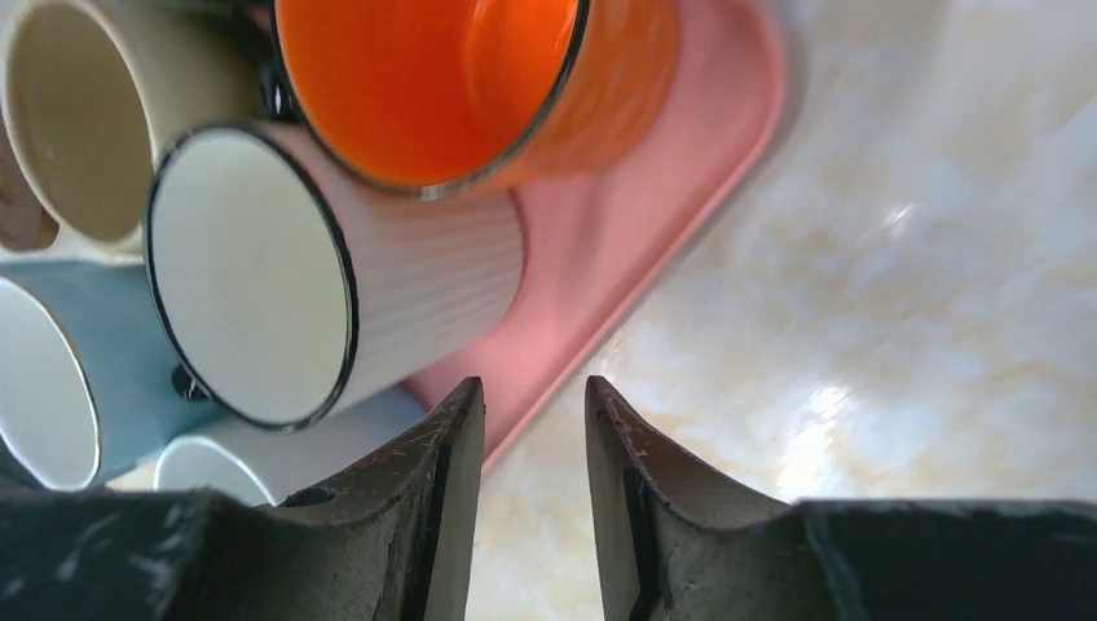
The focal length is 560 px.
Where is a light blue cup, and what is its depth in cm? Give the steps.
Pixel: (93, 408)
Opposite edges: (25, 263), (131, 467)
Apparent span = sqrt((131 - 25)^2 + (467 - 263)^2) = 230 px
Physical span: about 8.2 cm
Depth = focal length * physical span / apparent span = 560 * 8.2 / 230 = 20.0 cm
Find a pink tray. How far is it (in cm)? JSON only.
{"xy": [611, 220], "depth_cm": 20.8}
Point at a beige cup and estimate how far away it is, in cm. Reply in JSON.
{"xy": [158, 57], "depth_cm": 17.0}
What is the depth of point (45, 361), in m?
0.191
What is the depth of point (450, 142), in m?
0.186
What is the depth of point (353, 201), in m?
0.146
